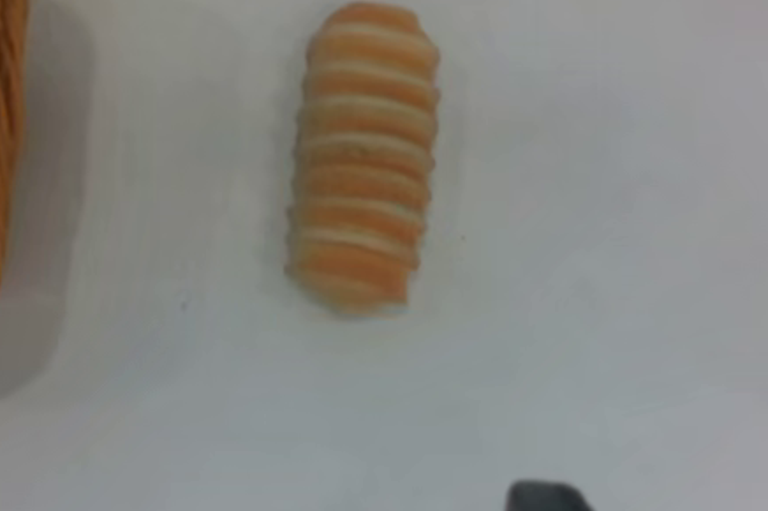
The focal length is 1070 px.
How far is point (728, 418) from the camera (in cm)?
47.3
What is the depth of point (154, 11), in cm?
53.1
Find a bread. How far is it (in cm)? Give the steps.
Pixel: (367, 118)
Edges: (349, 310), (380, 3)
Apparent size = √((380 − 349)² + (310 − 3)²) = 309 px
True size ≈ 14.3 cm
Depth = focal length × true size / apparent size = 1070 × 14.3 / 309 = 49.5 cm
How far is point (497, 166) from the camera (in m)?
0.507
